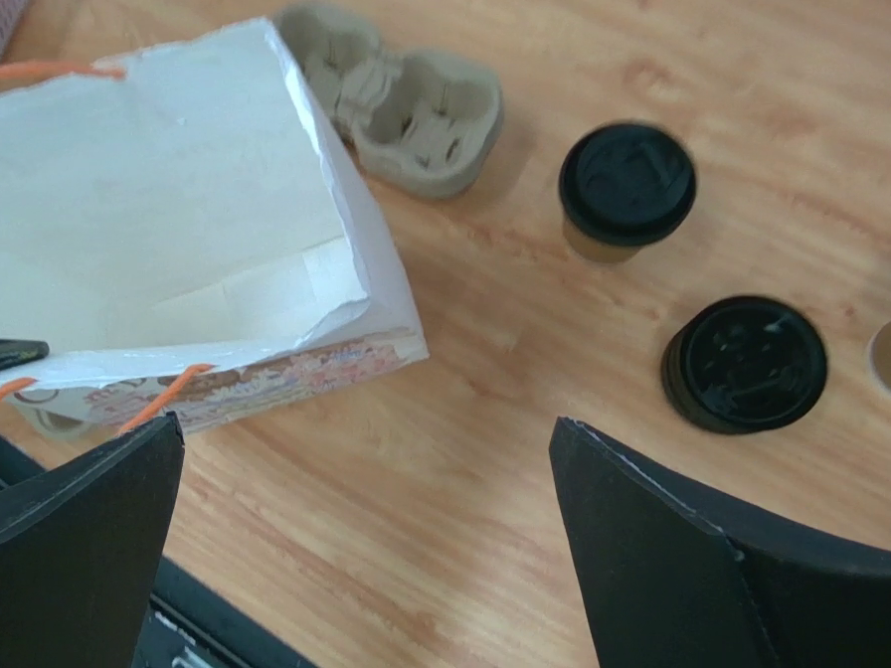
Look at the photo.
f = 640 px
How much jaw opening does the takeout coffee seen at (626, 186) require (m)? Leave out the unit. 0.09
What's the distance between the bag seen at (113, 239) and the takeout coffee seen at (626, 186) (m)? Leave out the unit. 0.33
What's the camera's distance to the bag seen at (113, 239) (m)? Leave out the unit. 0.37
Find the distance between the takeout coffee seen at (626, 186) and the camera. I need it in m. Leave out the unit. 0.42
